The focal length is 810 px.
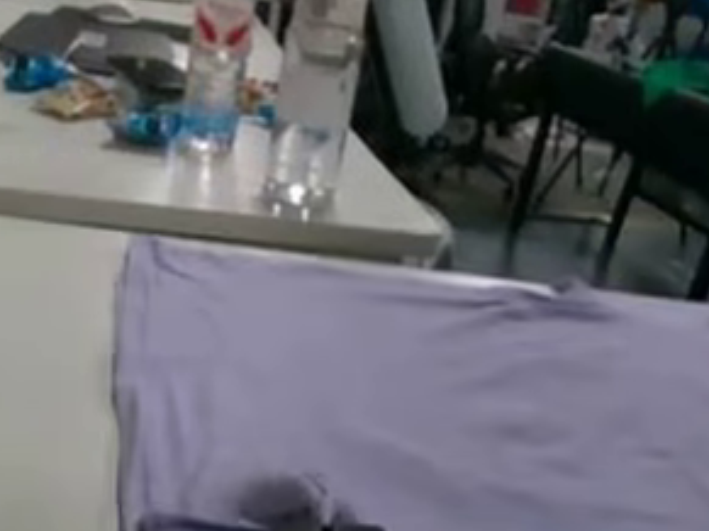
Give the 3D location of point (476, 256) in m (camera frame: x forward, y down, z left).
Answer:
(3.143, -0.026, -0.456)

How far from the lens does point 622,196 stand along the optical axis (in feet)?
11.67

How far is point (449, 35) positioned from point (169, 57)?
113.77 inches

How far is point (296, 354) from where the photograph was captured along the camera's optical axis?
470mm

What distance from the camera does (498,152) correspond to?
438.1 cm

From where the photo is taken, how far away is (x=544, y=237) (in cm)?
354.9

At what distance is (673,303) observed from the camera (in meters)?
0.68

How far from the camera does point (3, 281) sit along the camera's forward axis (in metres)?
0.48

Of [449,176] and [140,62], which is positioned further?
[449,176]

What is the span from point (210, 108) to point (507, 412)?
0.49m

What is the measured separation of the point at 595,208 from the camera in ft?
13.35

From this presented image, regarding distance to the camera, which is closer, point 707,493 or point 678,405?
point 707,493

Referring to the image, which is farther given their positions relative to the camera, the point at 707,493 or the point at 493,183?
the point at 493,183

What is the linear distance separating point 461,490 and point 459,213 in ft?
10.70

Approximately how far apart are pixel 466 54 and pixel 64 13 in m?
2.60

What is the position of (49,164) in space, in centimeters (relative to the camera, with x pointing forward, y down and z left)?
(70.6, -9.0, 27.2)

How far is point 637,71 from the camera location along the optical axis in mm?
2785

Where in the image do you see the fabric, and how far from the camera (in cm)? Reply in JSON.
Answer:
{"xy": [595, 442], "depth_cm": 44.8}
